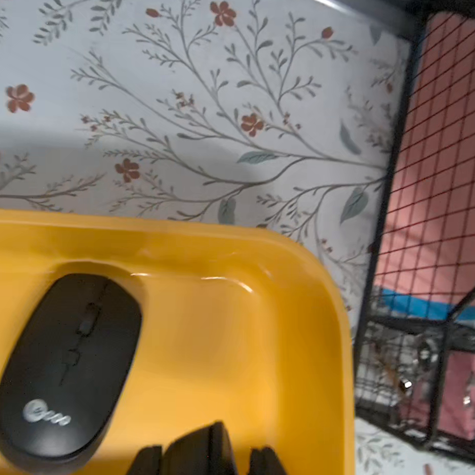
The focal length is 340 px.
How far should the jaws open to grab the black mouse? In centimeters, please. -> 5.6 centimeters.
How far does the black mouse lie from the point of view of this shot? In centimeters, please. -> 17.2 centimeters.
